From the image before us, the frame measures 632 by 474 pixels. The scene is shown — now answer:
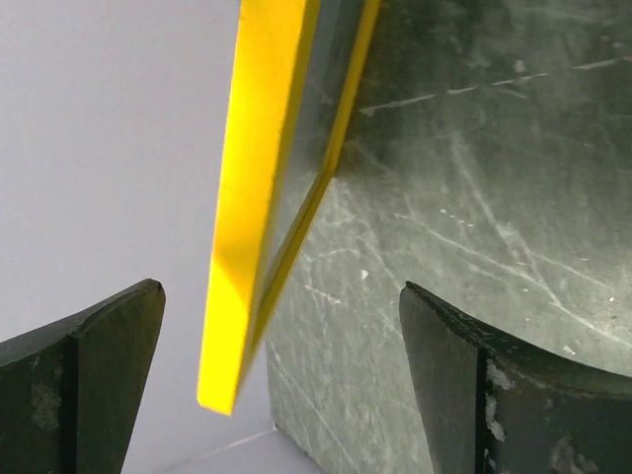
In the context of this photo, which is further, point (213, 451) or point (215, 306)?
point (213, 451)

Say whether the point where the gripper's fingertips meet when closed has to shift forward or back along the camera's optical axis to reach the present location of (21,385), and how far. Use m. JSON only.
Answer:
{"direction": "back", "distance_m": 0.078}

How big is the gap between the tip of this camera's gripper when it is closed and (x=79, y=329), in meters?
0.07

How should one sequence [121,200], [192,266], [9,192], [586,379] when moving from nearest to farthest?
[586,379]
[9,192]
[121,200]
[192,266]

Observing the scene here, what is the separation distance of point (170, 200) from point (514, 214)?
0.47m

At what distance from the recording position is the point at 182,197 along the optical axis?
635 mm

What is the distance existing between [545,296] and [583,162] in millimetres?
99

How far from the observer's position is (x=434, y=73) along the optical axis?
0.37 meters

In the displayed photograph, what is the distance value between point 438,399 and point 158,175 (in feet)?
1.90

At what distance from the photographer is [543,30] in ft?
0.96

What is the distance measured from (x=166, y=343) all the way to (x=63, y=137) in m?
0.33

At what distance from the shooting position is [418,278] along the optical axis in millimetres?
422

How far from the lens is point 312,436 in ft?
2.12

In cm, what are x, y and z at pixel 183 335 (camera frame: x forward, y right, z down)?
(66.6, -21.1, 15.6)

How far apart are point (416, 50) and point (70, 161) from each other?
0.45 m

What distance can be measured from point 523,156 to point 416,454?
32.9 cm

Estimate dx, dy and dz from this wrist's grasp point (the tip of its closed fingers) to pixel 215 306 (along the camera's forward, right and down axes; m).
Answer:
(0.025, -0.028, 0.010)

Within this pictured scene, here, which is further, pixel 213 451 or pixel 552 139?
pixel 213 451

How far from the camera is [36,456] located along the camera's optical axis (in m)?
0.08

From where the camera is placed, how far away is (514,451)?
0.07 meters

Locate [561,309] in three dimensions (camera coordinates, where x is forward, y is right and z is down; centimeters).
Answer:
(31.1, 17.5, 5.2)

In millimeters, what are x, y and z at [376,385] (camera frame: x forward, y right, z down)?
(499, 70, 173)

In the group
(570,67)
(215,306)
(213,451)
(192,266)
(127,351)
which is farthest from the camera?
(213,451)

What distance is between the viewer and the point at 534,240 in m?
0.32

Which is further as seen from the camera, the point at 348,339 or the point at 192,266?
the point at 192,266

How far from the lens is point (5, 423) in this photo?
2.65 inches

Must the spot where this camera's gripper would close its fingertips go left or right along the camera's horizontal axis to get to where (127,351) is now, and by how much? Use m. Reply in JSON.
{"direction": "left", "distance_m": 0.040}
